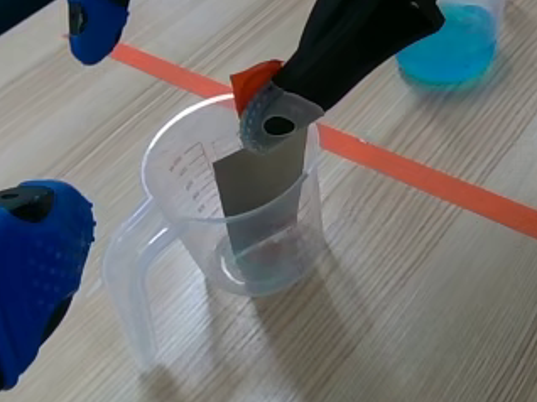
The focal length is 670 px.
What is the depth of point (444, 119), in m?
0.461
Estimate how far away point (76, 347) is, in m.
0.381
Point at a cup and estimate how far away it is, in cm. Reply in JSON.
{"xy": [257, 252], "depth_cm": 34.5}
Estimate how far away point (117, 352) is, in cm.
37.4
